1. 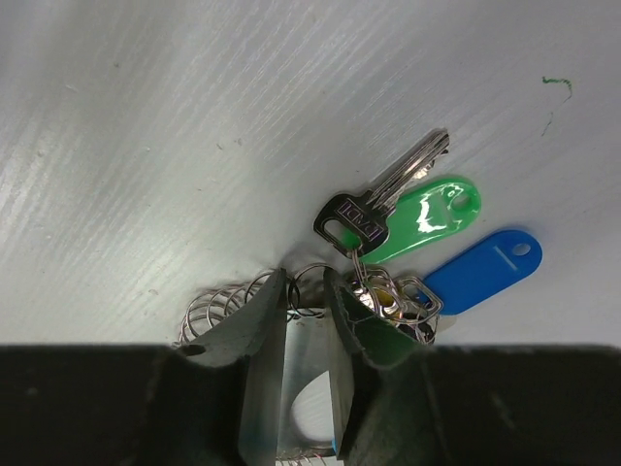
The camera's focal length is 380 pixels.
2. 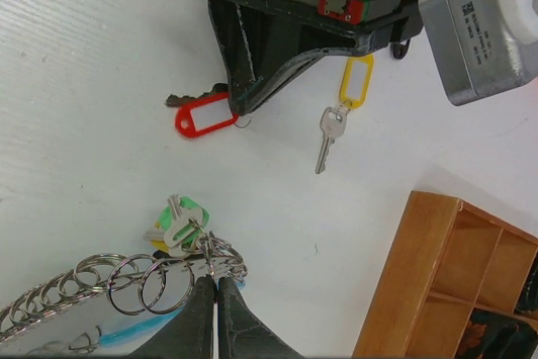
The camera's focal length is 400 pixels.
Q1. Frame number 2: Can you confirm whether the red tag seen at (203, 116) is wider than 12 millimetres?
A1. Yes.

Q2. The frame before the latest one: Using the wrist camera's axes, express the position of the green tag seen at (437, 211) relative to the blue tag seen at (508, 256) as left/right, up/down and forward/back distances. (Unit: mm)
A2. Left 29 millimetres, up 16 millimetres, back 9 millimetres.

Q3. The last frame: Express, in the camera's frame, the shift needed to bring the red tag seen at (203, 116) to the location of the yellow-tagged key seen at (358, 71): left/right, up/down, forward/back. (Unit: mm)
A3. Right 121 millimetres, up 52 millimetres, forward 48 millimetres.

